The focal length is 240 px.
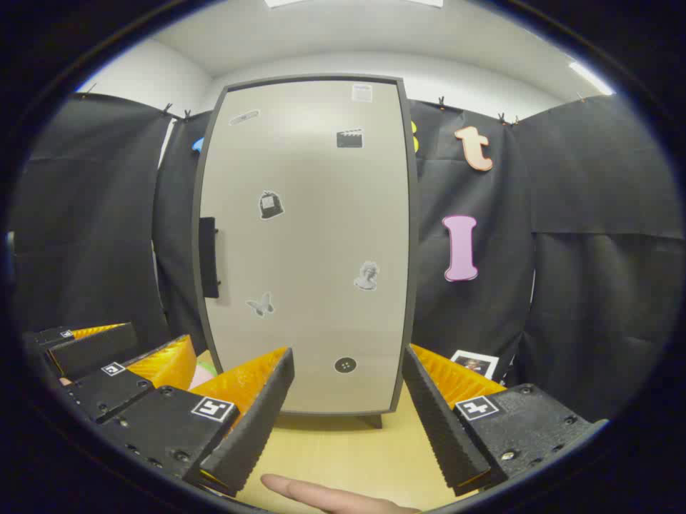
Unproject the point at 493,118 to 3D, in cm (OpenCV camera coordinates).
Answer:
(82.9, -87.9, 84.9)

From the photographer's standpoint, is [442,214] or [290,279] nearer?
[290,279]

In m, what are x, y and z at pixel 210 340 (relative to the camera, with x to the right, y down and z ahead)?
(-0.239, 0.168, 0.343)

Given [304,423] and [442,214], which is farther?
[442,214]

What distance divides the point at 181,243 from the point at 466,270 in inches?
51.80

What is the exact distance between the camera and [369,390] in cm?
36.4

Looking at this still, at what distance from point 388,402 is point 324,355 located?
7.31 inches

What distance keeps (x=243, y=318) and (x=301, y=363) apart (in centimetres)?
13.1

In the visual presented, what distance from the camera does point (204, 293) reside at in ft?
1.099

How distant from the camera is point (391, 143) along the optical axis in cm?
34.5

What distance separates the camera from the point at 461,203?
890mm

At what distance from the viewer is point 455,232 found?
895 mm

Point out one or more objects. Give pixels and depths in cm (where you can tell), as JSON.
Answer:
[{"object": "wooden table", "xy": [342, 446]}, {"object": "cabinet door", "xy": [306, 243], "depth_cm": 34.5}]

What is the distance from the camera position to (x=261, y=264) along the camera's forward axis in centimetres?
34.1

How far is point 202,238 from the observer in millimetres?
330

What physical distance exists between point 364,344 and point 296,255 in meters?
0.199

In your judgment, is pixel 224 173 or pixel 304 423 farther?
pixel 304 423

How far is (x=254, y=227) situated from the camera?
0.337 meters
